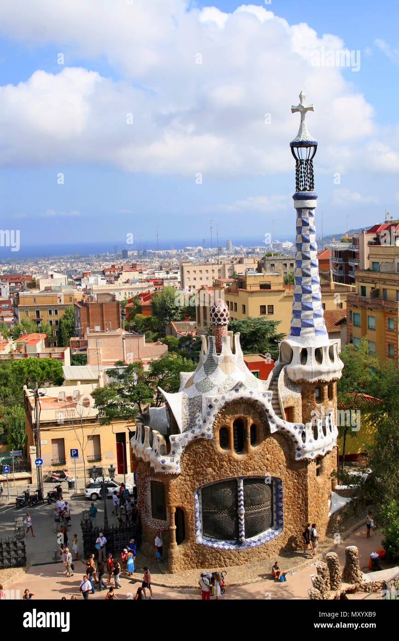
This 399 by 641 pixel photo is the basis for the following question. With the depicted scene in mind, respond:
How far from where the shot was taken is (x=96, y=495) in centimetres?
3105

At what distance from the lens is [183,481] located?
22500 millimetres

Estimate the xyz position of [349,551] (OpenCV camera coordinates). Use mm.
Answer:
(4704, 7211, 20344)

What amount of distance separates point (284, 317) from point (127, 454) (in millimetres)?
29737

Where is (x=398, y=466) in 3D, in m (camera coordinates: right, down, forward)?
(7.33, 5.40, 24.00)

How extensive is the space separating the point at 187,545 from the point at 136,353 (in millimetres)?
36752

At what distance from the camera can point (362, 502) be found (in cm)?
2556

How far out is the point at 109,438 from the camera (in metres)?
36.1

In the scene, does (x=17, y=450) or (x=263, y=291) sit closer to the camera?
(x=17, y=450)

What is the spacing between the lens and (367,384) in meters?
33.3

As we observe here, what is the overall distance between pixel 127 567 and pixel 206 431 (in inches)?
217

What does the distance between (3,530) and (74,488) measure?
595cm

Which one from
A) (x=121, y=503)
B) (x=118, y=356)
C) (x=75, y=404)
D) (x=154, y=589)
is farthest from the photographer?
(x=118, y=356)

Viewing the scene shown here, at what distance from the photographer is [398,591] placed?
19.4 metres

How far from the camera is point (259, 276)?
65562 millimetres

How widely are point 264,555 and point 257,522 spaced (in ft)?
3.87

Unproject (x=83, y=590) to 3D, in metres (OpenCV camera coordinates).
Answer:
(-3.74, 8.65, 20.89)

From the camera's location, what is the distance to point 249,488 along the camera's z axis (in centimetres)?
2308

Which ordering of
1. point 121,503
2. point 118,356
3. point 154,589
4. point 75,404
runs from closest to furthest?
1. point 154,589
2. point 121,503
3. point 75,404
4. point 118,356

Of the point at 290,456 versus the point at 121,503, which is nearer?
the point at 290,456

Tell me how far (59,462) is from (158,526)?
46.2 ft

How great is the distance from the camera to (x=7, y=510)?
3031 centimetres
